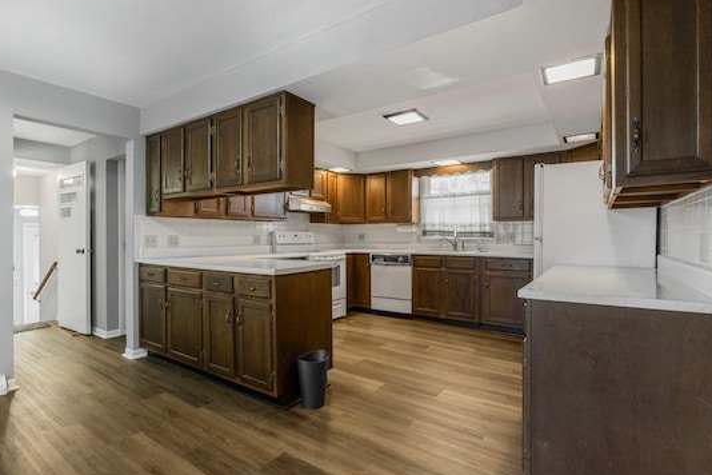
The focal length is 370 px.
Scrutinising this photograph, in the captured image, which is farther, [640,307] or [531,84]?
[531,84]

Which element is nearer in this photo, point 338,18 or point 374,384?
point 338,18

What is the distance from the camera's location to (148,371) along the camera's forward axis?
3100 millimetres

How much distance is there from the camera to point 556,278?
2.05m

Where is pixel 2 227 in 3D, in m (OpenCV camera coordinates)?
(-2.68, -0.07, 2.70)

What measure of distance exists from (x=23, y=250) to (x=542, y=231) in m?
9.26

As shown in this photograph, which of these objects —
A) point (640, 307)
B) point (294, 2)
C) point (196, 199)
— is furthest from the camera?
point (196, 199)

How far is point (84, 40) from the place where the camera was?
240cm

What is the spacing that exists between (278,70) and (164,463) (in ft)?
8.02

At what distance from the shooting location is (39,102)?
9.56ft

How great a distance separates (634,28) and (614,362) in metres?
1.28

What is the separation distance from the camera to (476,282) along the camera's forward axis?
4582 mm

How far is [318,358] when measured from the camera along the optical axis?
2566mm

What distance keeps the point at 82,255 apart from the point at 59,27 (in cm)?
280

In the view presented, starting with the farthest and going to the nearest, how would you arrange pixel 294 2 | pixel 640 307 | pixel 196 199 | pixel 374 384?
1. pixel 196 199
2. pixel 374 384
3. pixel 294 2
4. pixel 640 307

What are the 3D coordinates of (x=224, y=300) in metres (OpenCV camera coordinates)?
(-0.99, 0.48, 2.72)

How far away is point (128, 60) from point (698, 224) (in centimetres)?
359

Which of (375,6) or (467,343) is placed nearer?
(375,6)

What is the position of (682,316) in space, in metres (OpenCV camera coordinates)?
(1.09, 0.27, 1.28)

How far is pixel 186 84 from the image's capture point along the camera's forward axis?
315cm

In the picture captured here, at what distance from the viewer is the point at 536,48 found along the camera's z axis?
6.78 ft

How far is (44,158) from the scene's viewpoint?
451cm

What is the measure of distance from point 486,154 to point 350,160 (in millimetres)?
1935
